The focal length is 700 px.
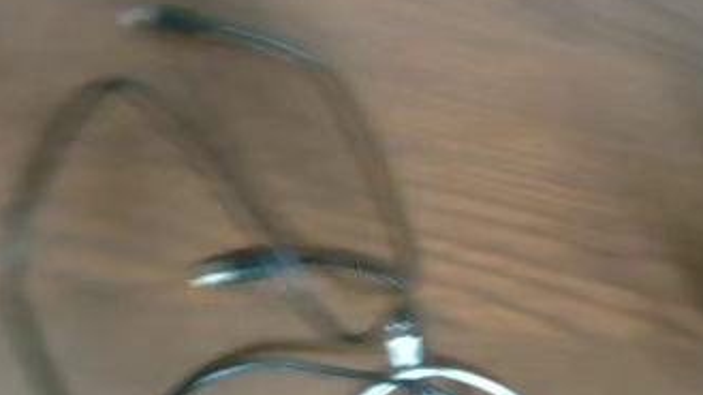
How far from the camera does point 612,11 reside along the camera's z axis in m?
0.473

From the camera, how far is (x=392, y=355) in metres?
0.350

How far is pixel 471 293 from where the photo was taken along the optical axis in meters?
0.376

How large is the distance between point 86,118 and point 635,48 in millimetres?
352

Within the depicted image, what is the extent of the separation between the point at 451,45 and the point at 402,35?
0.032m

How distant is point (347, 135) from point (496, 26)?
130 mm

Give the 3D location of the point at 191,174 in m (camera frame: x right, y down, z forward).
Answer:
(-0.077, -0.011, 0.339)

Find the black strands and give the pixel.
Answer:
[22, 188]

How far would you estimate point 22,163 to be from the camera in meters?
0.313

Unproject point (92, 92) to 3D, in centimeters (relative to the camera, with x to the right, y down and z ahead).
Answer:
(-12.2, -4.9, 33.3)

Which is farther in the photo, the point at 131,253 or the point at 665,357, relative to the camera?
the point at 665,357

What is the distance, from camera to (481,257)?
1.264 feet

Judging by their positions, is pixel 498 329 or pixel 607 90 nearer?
pixel 498 329

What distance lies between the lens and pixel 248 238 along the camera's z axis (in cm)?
34.1

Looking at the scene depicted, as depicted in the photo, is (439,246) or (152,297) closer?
(152,297)

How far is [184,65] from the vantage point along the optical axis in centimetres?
35.4

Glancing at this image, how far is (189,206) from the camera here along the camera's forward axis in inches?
13.17

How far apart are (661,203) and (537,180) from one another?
3.75 inches
